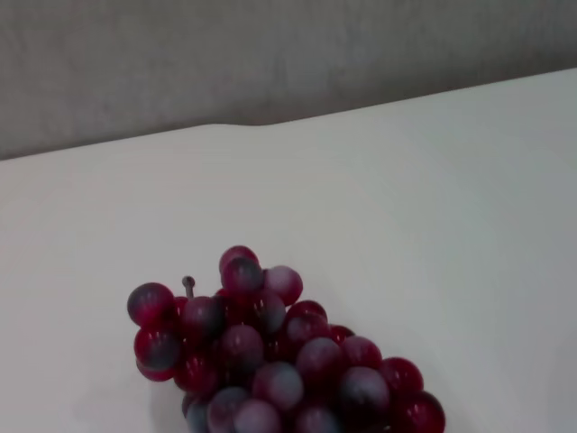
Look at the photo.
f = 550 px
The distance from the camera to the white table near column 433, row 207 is 13.6in.
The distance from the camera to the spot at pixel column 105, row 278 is 12.1in.
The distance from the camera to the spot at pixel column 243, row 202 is 14.0in.
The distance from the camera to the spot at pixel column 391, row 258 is 12.3in.
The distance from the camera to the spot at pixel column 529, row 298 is 11.4in.
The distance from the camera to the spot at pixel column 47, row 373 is 10.4in.
